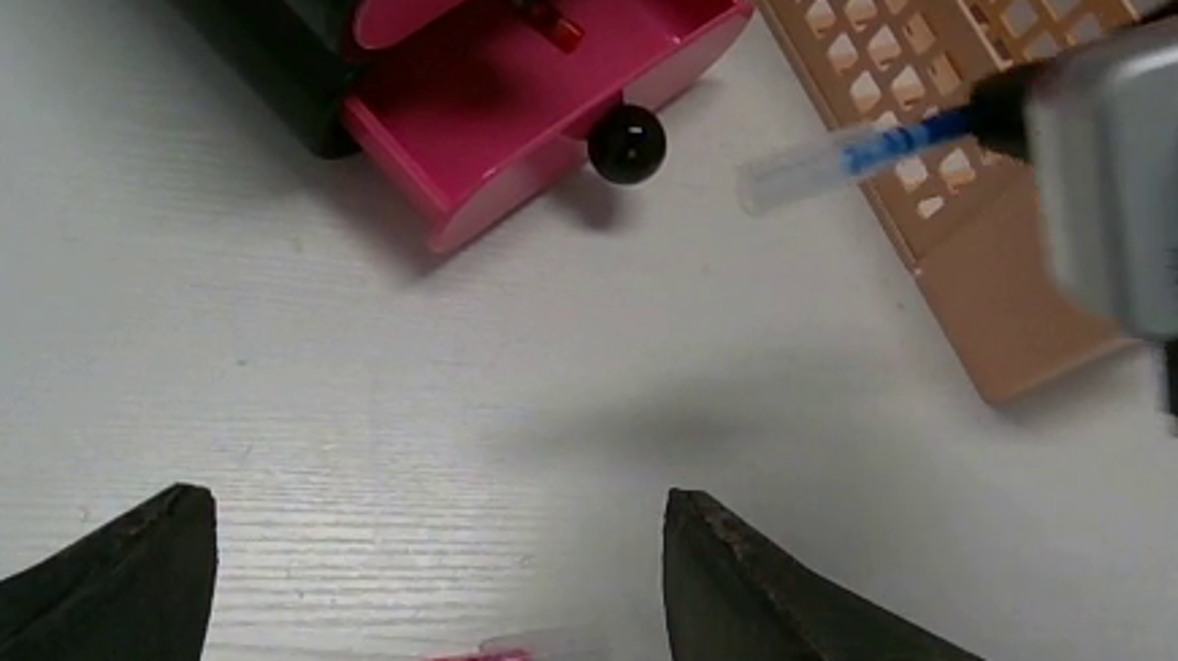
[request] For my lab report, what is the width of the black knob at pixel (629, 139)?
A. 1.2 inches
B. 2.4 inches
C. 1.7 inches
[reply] A
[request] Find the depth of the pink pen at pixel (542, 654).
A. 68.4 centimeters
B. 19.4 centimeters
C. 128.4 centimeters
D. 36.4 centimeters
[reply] D
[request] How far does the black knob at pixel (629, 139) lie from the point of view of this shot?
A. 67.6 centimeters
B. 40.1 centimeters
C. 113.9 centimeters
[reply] B
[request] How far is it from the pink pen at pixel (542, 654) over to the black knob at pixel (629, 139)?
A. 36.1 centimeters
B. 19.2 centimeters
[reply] B
